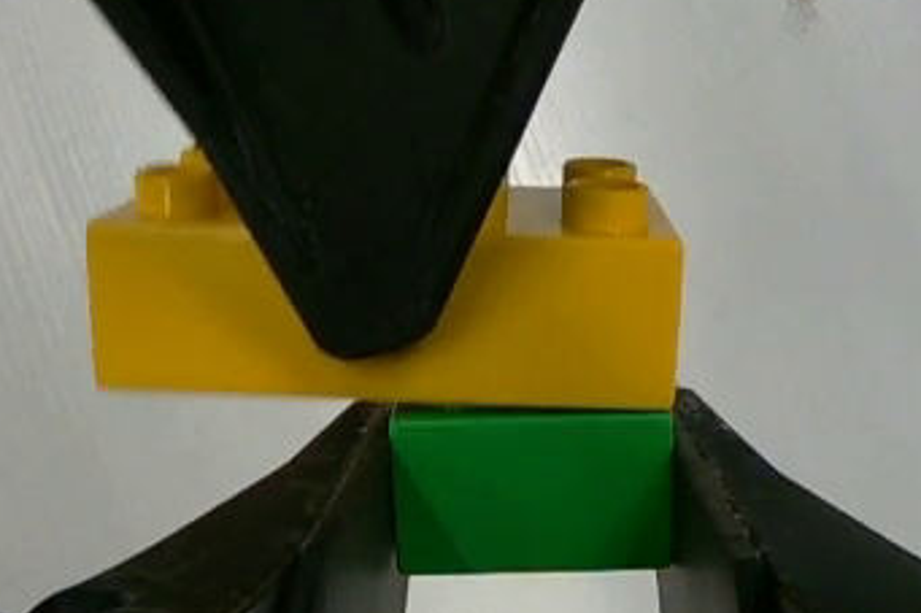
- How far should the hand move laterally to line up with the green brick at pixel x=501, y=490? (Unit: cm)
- left 0.3 cm
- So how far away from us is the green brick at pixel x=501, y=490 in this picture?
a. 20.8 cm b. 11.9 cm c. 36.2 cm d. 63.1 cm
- b
